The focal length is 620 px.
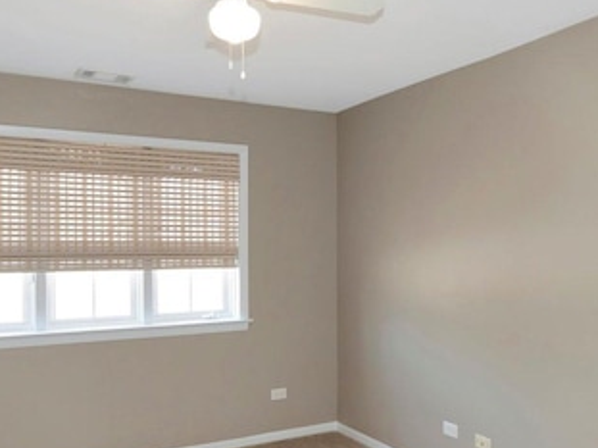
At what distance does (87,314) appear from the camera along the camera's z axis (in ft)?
14.3

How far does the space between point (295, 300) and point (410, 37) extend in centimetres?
238

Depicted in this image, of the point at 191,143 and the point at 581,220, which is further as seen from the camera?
the point at 191,143

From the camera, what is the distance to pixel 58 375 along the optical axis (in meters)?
4.16

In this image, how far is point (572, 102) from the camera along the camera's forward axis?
3.12 meters

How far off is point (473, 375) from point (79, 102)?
3.10 metres

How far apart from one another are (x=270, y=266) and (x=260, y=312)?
0.37 m

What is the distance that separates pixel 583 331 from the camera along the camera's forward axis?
3016 mm

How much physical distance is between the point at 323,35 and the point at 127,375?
265cm

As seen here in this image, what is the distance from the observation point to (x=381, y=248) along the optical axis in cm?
460

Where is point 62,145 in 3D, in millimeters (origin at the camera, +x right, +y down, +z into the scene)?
(-1544, -507, 4237)

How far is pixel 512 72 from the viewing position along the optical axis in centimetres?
348

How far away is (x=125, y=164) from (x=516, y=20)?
8.88 feet

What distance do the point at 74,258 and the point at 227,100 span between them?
1593 millimetres

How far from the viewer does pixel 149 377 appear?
442 cm

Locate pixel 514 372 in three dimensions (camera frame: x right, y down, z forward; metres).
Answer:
(1.22, 0.84, 3.41)

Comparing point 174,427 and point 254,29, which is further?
point 174,427

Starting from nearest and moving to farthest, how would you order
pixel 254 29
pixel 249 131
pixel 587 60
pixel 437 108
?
pixel 254 29, pixel 587 60, pixel 437 108, pixel 249 131

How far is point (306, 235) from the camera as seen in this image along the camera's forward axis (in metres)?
5.04

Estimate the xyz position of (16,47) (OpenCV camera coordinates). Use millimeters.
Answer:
(-1529, -953, 3560)

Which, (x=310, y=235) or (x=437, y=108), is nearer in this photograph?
(x=437, y=108)

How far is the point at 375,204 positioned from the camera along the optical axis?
467 centimetres

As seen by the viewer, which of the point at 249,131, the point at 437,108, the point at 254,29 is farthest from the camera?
the point at 249,131
